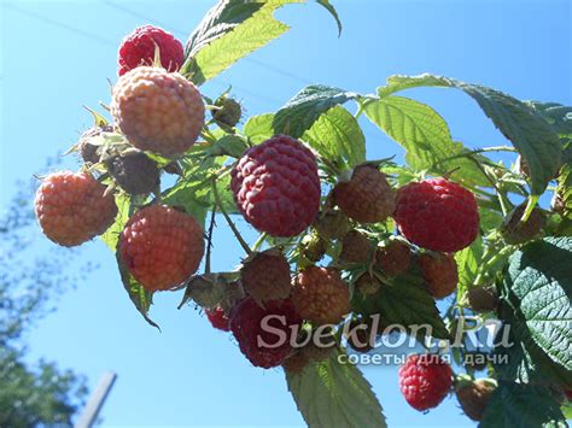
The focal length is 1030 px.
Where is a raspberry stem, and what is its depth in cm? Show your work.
Pixel: (229, 220)
Opposite edges: (212, 176), (249, 254)
Size in pixels = √((249 - 212)² + (254 - 176)²) = 86 px
Physical size ≈ 2.2 cm
Distance from the camera = focal length × physical size / size in pixels = 1030 × 2.2 / 86 = 26.3 cm
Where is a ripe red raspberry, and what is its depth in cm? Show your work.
Pixel: (278, 186)
Opposite edges: (272, 138), (285, 236)
Size in pixels = √((285 - 272)² + (236 - 138)²) = 99 px
Physical size ≈ 2.3 cm
Distance from the camera = focal length × physical size / size in pixels = 1030 × 2.3 / 99 = 23.9 cm
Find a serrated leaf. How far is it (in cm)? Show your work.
Pixel: (506, 121)
Opposite edges: (390, 77), (559, 157)
Size in pixels = √((559 - 390)² + (157 - 77)²) = 187 px
Physical size ≈ 4.4 cm
Distance from the camera = focal length × physical size / size in pixels = 1030 × 4.4 / 187 = 24.2 cm
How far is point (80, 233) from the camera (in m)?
0.25
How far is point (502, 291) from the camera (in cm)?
29.4
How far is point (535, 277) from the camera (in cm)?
27.7
